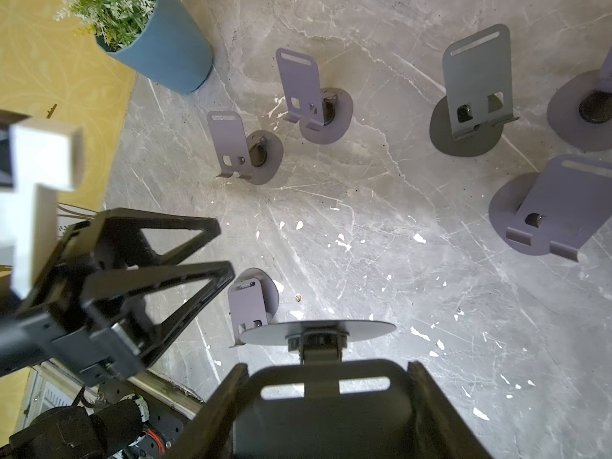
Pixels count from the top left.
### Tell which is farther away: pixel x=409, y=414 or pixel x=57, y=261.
It's pixel x=57, y=261.

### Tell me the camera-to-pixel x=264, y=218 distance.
40.9 centimetres.

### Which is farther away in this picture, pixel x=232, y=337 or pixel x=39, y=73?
Pixel x=39, y=73 sits farther back.

